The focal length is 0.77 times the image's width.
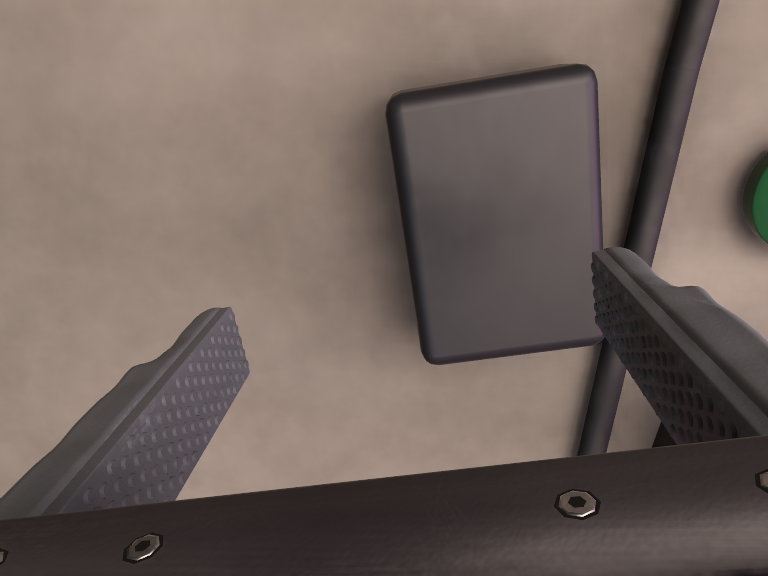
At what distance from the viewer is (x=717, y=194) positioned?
0.30 metres

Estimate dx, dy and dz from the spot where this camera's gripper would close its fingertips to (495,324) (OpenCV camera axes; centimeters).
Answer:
(4.4, 0.9, 9.6)

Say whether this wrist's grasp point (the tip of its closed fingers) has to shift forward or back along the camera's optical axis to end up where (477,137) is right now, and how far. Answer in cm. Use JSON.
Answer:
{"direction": "forward", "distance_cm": 6.6}

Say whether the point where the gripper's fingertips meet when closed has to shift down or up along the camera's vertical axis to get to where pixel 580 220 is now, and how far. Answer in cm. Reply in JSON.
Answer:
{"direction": "up", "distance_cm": 3.8}

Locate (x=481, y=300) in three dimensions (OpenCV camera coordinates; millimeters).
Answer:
(45, 6, 277)

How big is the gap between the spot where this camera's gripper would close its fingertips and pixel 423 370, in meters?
0.16

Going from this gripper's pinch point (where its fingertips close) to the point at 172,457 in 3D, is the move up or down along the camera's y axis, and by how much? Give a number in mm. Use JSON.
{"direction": "down", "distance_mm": 31}

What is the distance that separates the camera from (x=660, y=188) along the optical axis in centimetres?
28.5

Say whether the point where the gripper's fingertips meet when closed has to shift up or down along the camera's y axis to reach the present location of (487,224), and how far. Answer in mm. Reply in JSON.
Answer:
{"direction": "up", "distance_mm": 37}

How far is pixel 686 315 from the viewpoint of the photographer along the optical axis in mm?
123

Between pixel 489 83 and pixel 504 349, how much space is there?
4.77 inches

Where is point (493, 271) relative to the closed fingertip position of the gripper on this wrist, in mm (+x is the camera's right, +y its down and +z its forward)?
(41, -16, 87)

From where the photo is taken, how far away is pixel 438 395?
346 mm

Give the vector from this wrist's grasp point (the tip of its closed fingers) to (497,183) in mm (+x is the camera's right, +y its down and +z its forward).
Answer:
(41, -54, 73)

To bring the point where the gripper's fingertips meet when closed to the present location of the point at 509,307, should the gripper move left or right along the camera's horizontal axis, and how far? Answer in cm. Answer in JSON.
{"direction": "right", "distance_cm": 5.0}

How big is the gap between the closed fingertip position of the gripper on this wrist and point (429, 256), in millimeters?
89

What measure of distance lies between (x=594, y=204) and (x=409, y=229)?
0.267ft

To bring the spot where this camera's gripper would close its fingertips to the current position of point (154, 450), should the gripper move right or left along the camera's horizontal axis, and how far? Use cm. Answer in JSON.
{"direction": "left", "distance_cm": 5.9}

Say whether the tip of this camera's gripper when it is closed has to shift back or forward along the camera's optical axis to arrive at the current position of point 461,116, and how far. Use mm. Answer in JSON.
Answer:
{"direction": "forward", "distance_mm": 64}

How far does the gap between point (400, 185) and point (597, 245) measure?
0.303 feet
